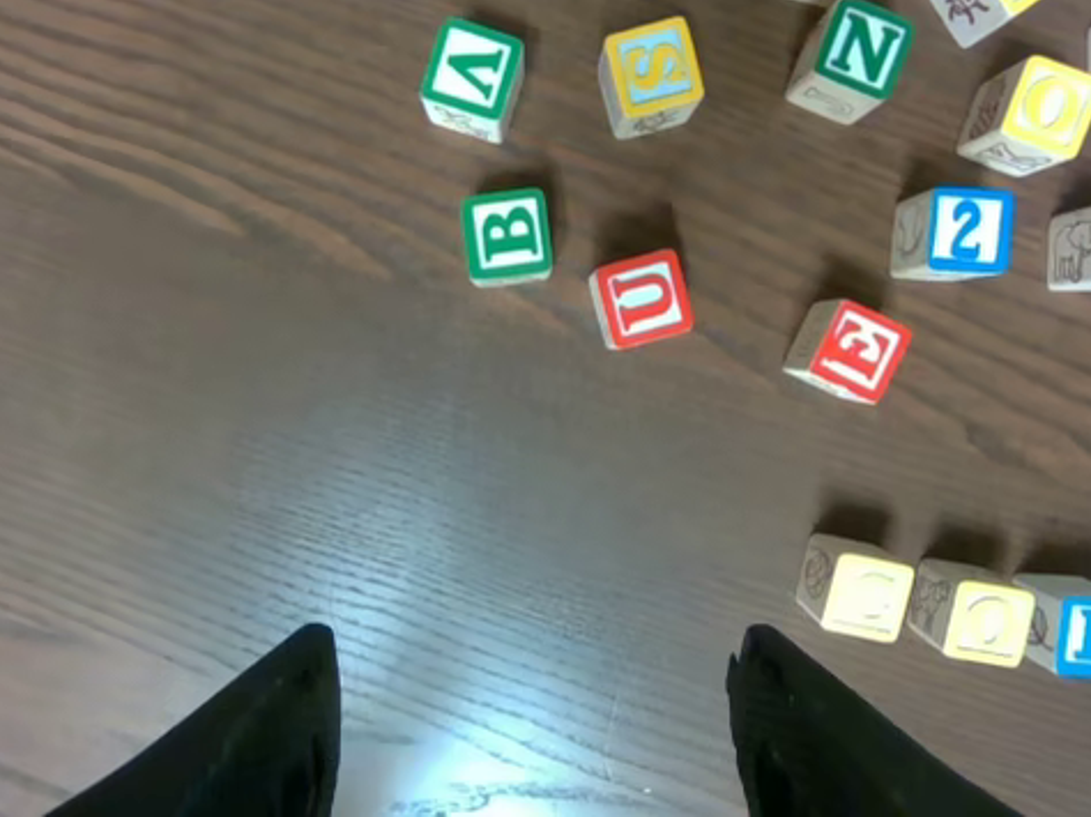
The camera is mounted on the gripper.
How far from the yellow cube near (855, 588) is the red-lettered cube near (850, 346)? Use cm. Just about 9.0 centimeters.
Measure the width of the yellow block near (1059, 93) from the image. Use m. 0.029 meters
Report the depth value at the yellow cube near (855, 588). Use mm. Around 278 millimeters.
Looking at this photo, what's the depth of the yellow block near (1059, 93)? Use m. Around 0.265 meters.
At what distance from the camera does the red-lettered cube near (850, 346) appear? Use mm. The red-lettered cube near (850, 346) sits about 271 millimeters away.
